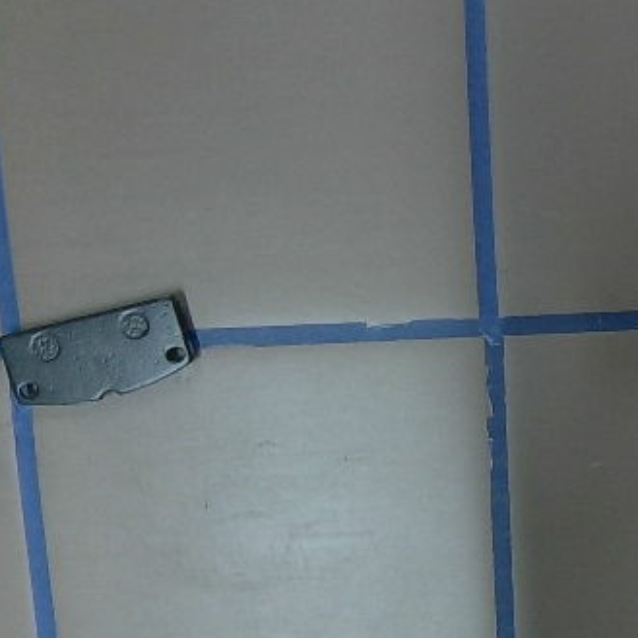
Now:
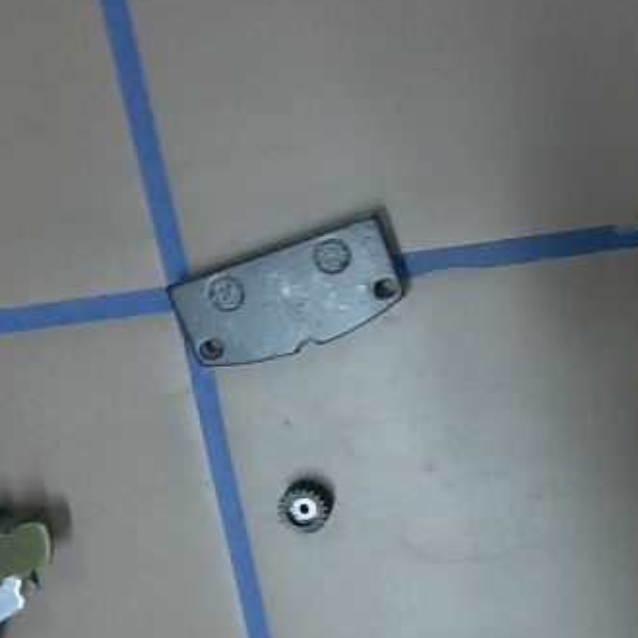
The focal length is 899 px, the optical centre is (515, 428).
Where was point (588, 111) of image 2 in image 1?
[346, 234]
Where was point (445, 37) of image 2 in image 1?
[238, 170]
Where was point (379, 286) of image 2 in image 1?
[171, 352]
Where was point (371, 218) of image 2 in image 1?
[168, 298]
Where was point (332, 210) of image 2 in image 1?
[141, 290]
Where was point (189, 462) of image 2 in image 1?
[3, 484]
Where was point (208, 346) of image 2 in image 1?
[28, 388]
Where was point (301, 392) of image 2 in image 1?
[103, 434]
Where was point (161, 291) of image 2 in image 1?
out of view
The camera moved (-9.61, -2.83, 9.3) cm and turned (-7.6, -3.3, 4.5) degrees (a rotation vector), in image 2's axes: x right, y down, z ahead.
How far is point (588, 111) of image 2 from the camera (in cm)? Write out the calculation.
In image 1: (346, 234)
Lens distortion: small
Without the rotation = (346, 234) rotated by (7.6, 3.3, -4.5) degrees = (374, 120)
Disparity in x = 374 - 588 = -214 px
Pixels from centre = 374 - 515 = -141 px
Depth = (focal length * move right - pixels from centre * move ahead) / disparity = (899 * (-9.61) - (-141) * 9.3) / (-214) = (-8639.39 - (-1311.3)) / (-214) = -7328.09 / (-214) = 34.2 cm
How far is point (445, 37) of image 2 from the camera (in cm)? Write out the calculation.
In image 1: (238, 170)
Lens distortion: small
Without the rotation = (238, 170) rotated by (7.6, 3.3, -4.5) degrees = (258, 63)
Disparity in x = 258 - 445 = -187 px
Pixels from centre = 258 - 515 = -257 px
Depth = (focal length * move right - pixels from centre * move ahead) / disparity = (899 * (-9.61) - (-257) * 9.3) / (-187) = (-8639.39 - (-2390.1)) / (-187) = -6249.29 / (-187) = 33.4 cm
